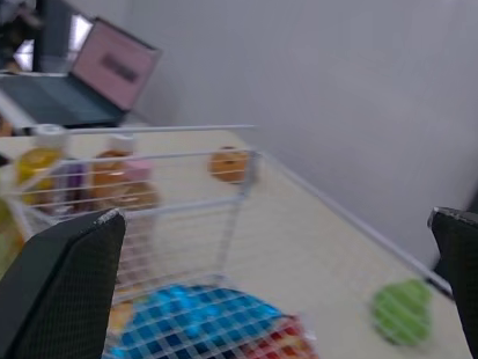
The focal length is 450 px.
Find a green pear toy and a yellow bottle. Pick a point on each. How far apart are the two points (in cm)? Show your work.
Green pear toy: at (399, 308), depth ≈ 53.3 cm
Yellow bottle: at (50, 137), depth ≈ 47.8 cm
Gap in the image plane ≈ 43.7 cm
Depth gap = 53.3 - 47.8 = 5.5 cm
Straight-line distance = √(gap in the image plane² + depth gap²) = √(43.7² + 5.5²) = 44.0 cm
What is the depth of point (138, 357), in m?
0.33
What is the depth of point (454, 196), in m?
0.80
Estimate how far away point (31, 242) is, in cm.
7.6
